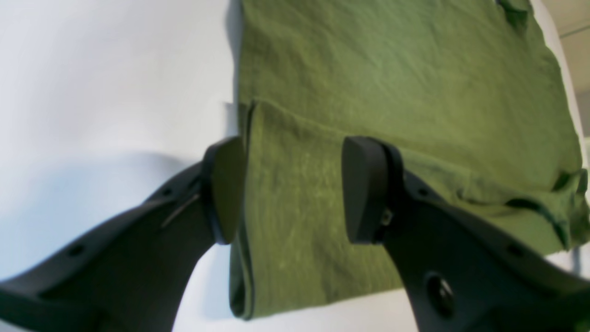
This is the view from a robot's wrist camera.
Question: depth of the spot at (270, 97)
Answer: Approx. 16.5 cm.

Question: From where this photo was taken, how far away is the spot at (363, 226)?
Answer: Approx. 8.8 cm.

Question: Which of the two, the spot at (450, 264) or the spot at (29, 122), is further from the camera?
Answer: The spot at (29, 122).

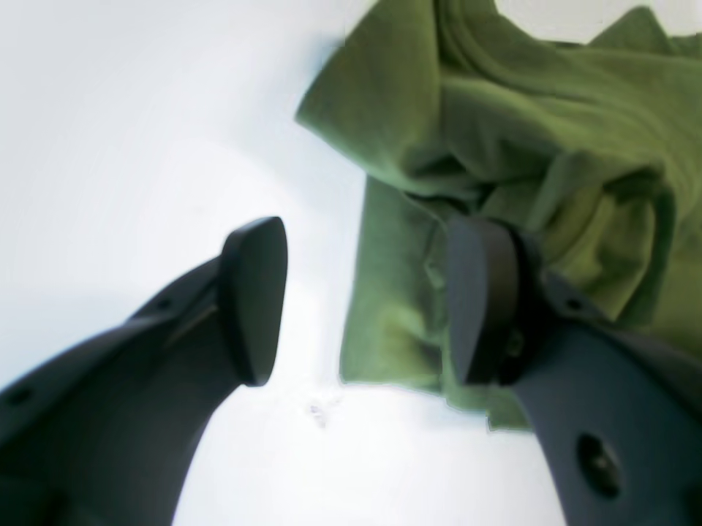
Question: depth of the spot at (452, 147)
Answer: Approx. 18.4 cm.

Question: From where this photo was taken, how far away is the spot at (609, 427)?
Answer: Approx. 6.2 cm.

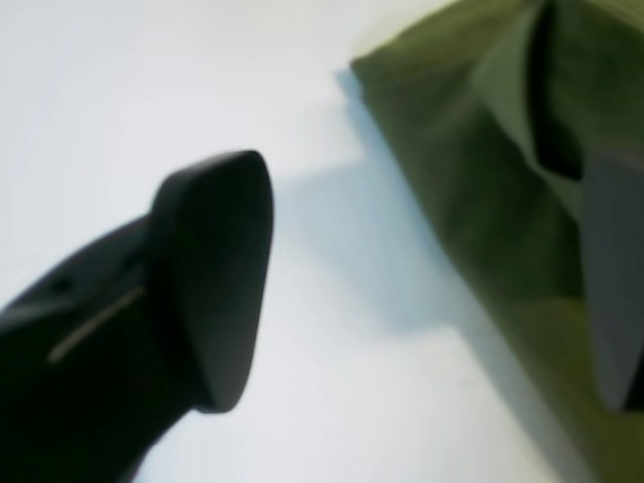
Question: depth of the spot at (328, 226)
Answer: Approx. 22.4 cm.

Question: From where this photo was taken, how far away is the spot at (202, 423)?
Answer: Approx. 21.1 cm.

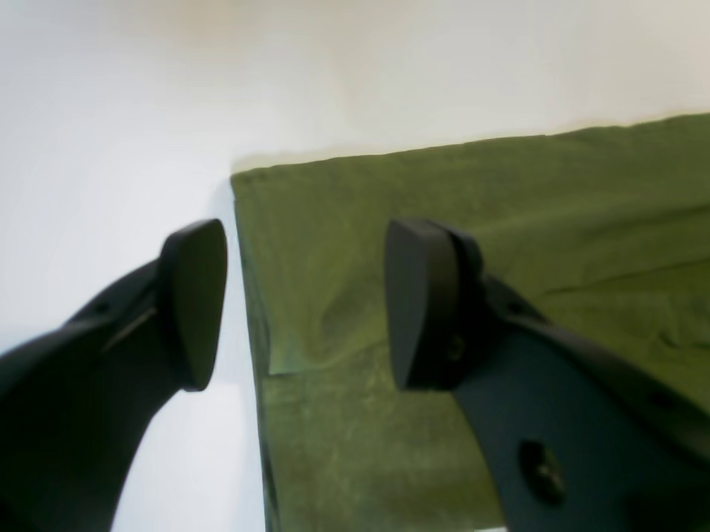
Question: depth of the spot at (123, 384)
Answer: Approx. 7.2 cm.

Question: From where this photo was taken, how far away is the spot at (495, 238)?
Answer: Approx. 21.9 cm.

